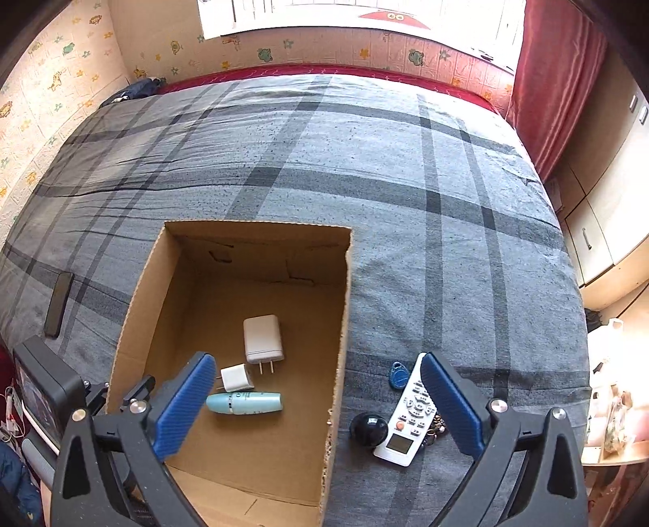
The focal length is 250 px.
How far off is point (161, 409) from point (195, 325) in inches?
10.36

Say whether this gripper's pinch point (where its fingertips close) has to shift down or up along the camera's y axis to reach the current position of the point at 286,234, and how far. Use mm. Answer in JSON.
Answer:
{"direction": "up", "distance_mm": 83}

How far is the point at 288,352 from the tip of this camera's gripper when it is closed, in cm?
17.1

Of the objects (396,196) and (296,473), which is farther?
(396,196)

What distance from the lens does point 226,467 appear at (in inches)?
8.78

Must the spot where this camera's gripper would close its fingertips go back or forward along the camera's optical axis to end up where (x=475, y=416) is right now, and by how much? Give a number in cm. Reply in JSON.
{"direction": "back", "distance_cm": 6.6}

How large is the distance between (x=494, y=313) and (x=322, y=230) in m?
0.28

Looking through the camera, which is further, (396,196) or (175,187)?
(175,187)

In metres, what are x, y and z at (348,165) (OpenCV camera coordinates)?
(0.054, -0.218, 0.433)

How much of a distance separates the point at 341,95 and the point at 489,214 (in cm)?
50.4

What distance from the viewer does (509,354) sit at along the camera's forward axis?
26.7 centimetres

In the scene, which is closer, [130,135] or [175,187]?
[175,187]

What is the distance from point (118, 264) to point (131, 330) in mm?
258

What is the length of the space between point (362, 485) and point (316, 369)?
0.16 meters

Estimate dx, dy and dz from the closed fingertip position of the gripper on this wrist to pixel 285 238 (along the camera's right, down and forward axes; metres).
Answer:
(-0.035, -0.080, 0.117)

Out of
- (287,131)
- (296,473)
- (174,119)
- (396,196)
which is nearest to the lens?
(296,473)

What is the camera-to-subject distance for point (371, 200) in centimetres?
39.4

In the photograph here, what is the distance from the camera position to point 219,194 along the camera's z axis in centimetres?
41.1

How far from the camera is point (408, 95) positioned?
0.56 metres

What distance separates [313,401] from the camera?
0.26 metres

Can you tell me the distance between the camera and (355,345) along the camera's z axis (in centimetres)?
29.2

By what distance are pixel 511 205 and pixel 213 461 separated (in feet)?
2.20

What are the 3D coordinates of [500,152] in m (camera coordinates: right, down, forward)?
(0.482, -0.345, 0.469)

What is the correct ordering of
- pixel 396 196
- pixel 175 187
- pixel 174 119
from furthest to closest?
pixel 174 119 > pixel 175 187 > pixel 396 196

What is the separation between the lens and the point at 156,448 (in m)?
0.05

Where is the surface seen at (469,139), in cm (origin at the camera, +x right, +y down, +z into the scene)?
(39.4, -37.3, 49.1)

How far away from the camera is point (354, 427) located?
0.733ft
